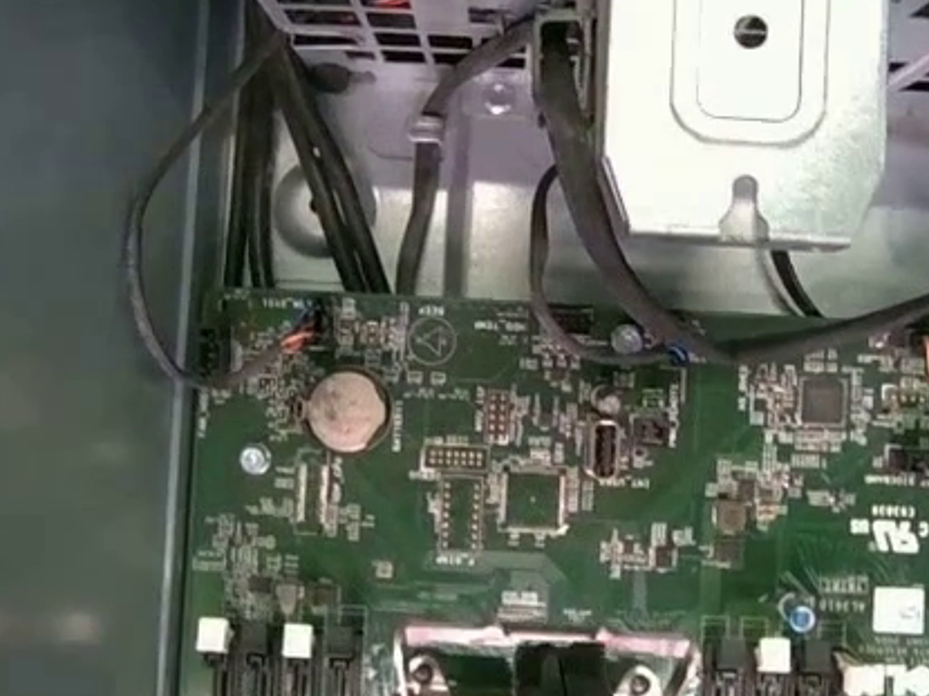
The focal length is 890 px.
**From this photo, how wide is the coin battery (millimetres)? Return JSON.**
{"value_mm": 22}

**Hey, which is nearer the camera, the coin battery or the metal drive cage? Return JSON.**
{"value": "metal drive cage"}

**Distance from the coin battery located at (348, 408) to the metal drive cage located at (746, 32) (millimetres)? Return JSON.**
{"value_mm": 130}

